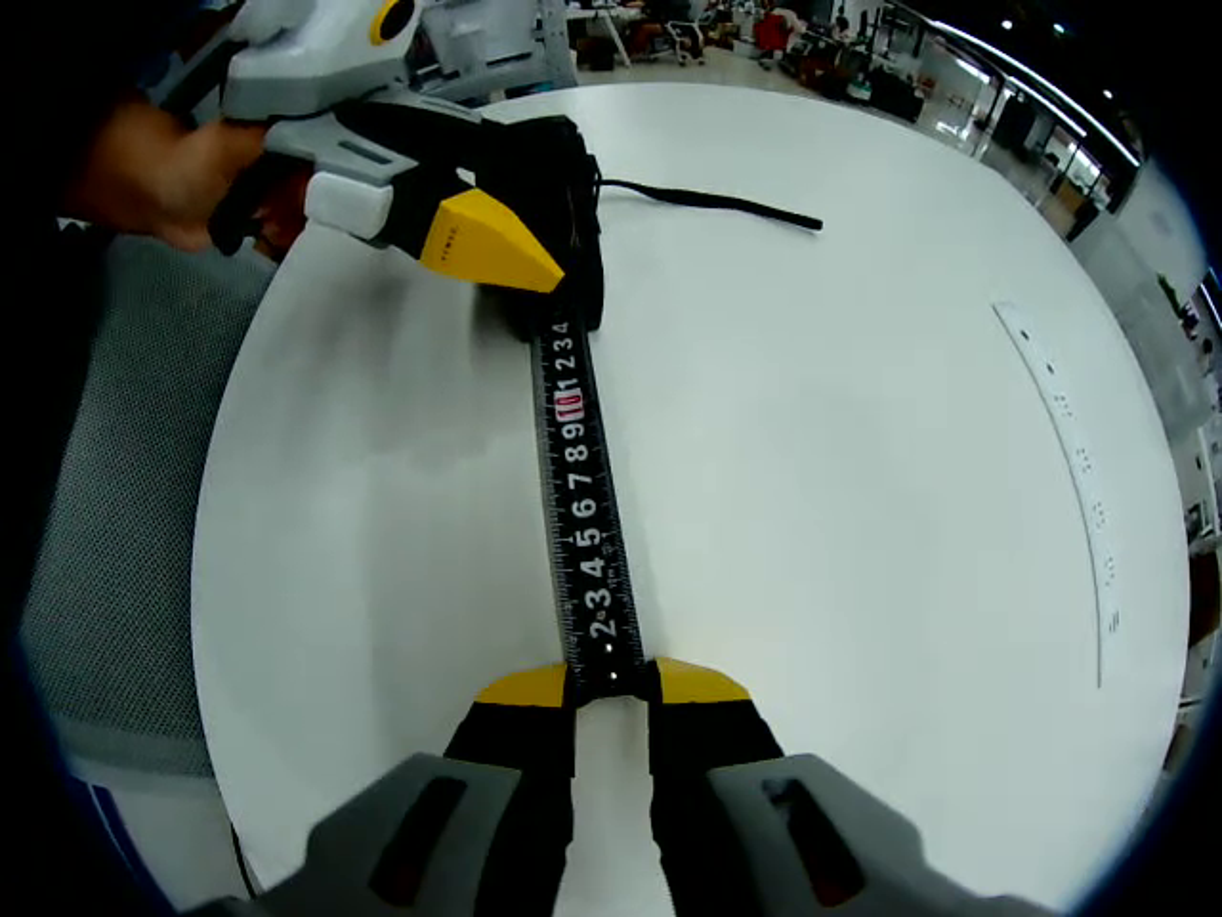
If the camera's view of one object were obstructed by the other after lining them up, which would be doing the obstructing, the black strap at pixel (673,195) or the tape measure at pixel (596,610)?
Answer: the tape measure
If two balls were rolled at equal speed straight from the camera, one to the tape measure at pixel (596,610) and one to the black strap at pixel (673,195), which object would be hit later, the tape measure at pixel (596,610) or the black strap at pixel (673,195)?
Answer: the black strap
